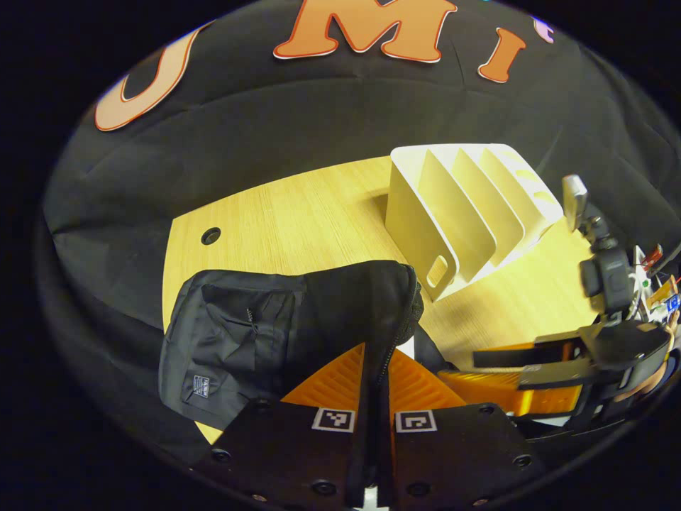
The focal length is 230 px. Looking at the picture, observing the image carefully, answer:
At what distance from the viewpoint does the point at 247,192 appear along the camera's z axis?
55.9 cm

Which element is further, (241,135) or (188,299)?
(241,135)

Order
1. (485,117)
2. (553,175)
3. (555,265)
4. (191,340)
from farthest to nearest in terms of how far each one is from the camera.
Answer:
(553,175)
(485,117)
(555,265)
(191,340)

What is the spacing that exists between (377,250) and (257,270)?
0.781 ft

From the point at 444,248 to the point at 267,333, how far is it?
260 mm

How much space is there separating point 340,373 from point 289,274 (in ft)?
1.066

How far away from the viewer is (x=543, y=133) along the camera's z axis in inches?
23.04

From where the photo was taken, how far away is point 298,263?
0.425m

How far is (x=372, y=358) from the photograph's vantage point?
114 millimetres

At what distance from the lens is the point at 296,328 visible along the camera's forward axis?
0.897 feet

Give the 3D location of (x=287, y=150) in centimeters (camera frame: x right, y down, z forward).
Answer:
(-13.9, -29.0, 49.4)

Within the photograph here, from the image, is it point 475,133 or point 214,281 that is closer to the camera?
point 214,281

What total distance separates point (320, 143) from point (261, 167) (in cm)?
16.3

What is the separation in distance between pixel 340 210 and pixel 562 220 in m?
0.724

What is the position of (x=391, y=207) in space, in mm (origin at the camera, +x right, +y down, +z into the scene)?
(92, -100, 398)

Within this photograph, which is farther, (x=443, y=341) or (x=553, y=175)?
(x=553, y=175)

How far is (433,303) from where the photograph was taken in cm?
36.1

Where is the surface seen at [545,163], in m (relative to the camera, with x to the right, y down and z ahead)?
(1.094, -0.603, 0.760)

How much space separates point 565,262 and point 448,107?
1.964ft

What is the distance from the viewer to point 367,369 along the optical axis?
104 millimetres

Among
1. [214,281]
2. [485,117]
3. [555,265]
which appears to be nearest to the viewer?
[214,281]

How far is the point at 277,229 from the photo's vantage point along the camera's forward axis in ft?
1.565

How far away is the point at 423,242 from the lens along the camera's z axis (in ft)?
1.083
